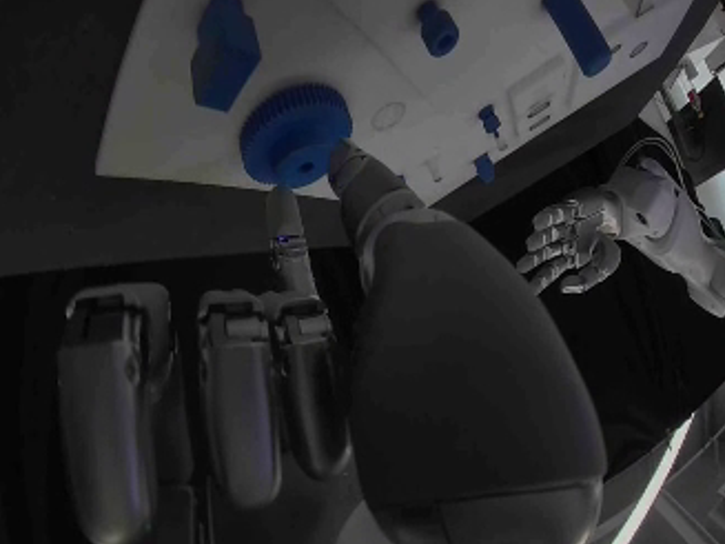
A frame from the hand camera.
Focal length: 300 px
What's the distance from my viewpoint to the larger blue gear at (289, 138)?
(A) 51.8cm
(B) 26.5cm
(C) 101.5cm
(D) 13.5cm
D
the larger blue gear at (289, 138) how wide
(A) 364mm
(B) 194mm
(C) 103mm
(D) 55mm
D
